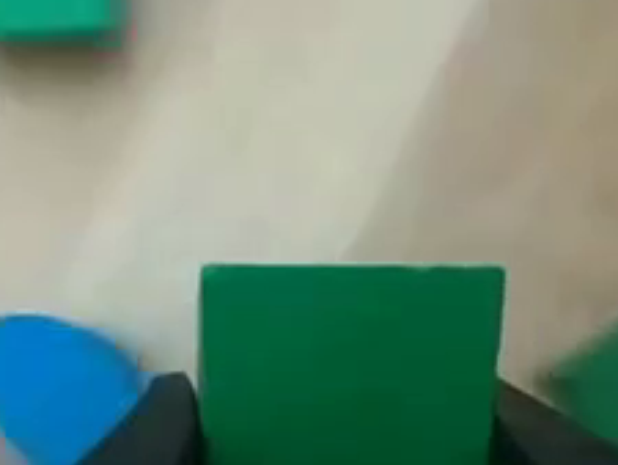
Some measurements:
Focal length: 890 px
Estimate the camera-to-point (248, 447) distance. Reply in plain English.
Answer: Roughly 9.0 cm from the viewpoint.
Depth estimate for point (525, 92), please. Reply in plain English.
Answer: Maybe 17.6 cm.
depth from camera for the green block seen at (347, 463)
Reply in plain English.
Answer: I'd estimate 9.0 cm.
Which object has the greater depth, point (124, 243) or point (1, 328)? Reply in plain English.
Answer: It would be point (124, 243).
